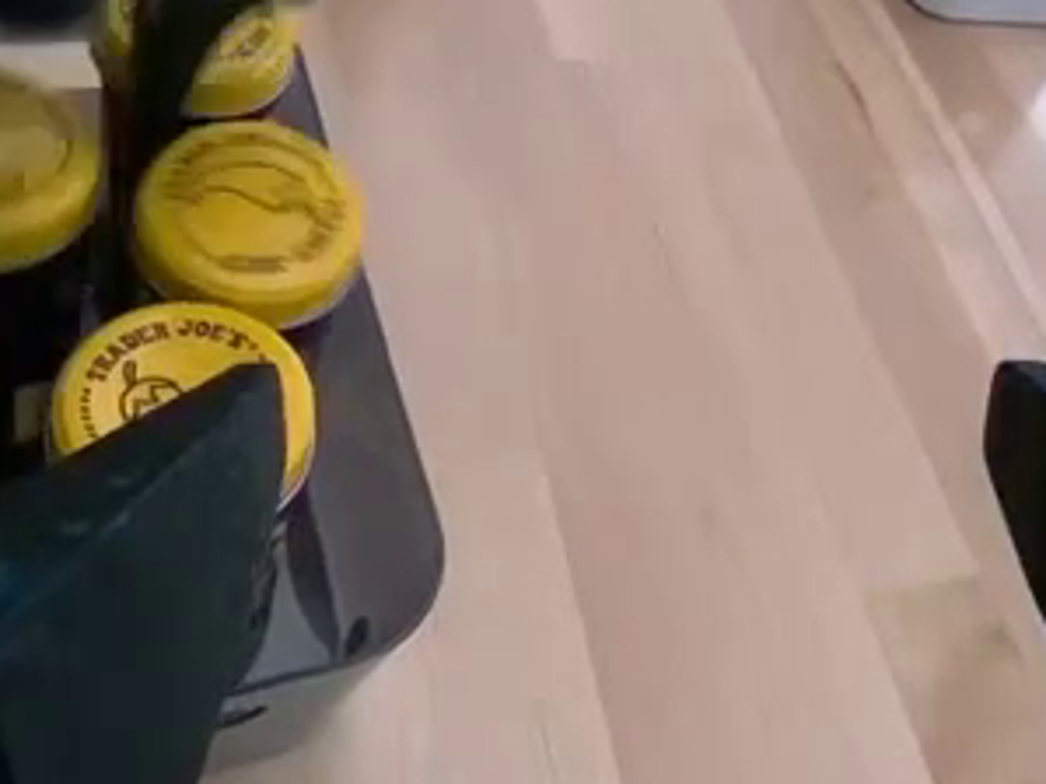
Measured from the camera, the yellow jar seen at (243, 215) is 24.6 cm away.
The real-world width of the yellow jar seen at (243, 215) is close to 4.9 cm.
